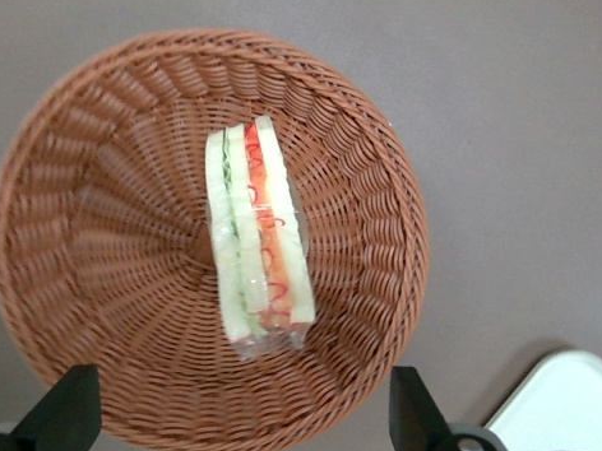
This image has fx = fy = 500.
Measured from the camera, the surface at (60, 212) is 35.5 cm away.
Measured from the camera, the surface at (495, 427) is 40.6 cm away.
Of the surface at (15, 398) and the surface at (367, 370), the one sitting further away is the surface at (15, 398).
